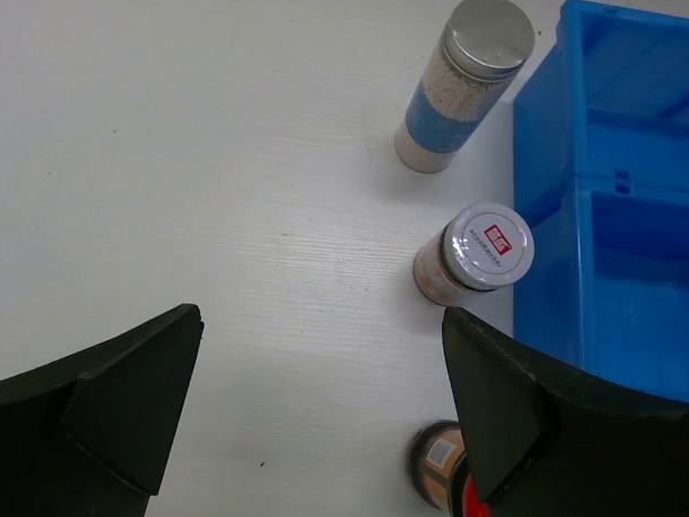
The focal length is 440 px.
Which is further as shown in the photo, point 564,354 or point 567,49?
point 567,49

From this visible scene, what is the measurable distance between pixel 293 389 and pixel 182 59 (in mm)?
325

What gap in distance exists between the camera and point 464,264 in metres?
0.300

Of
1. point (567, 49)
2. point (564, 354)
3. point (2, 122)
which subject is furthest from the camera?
point (2, 122)

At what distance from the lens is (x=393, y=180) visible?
1.354 feet

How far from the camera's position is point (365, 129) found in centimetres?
42.3

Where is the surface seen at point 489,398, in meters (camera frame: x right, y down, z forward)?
(0.034, 0.033, 0.104)

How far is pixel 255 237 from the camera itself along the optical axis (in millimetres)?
384

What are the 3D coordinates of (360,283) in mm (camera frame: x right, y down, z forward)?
(14, 22, 385)

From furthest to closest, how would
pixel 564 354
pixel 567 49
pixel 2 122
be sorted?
pixel 2 122 > pixel 567 49 > pixel 564 354

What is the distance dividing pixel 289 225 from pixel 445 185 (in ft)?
0.501

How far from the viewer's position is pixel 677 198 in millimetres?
315

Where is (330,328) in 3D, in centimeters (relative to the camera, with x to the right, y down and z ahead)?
(-1.2, 5.9, 37.2)

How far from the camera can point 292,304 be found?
1.224ft

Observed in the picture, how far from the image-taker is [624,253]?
16.51 inches

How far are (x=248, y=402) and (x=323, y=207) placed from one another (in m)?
0.179

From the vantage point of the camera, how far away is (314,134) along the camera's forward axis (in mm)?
415

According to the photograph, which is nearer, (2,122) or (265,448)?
(265,448)

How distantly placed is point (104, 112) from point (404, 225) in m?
0.293

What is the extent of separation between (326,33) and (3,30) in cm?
30.4

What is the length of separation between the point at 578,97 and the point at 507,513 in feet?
1.046

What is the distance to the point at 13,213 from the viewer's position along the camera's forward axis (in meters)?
0.365

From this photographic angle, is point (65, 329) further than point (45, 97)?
No
